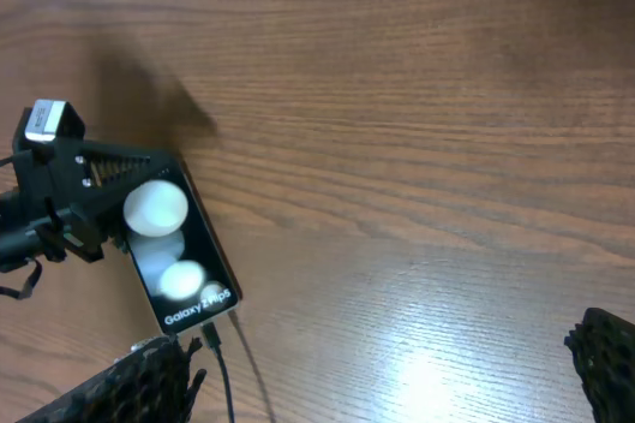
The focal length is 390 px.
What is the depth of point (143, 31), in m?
0.404
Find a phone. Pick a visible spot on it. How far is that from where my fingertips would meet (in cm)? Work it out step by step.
Where the fingertips would meet: at (366, 357), depth ≈ 9.5 cm
Phone: at (193, 292), depth ≈ 34.5 cm
Ahead = object depth − fingertip depth = 34.5 − 9.5 = 25.0 cm
Right of the fingertips ≈ -15.4 cm
Down from the fingertips ≈ 3.5 cm
Straight-line distance = √(ahead² + right² + down²) = √(25.0² + (-15.4)² + 3.5²) = 29.6 cm
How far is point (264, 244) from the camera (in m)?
0.357
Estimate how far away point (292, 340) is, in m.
0.351
